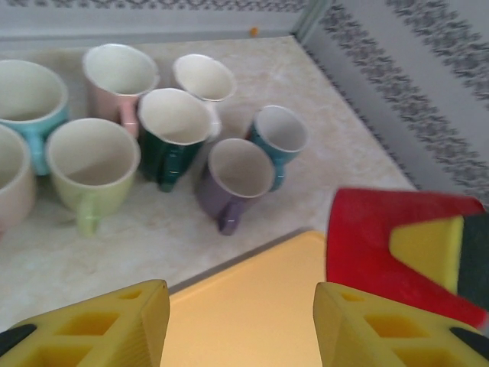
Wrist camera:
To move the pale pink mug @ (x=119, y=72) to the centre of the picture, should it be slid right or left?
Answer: Right
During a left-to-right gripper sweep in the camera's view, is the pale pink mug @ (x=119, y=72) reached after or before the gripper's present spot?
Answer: Before
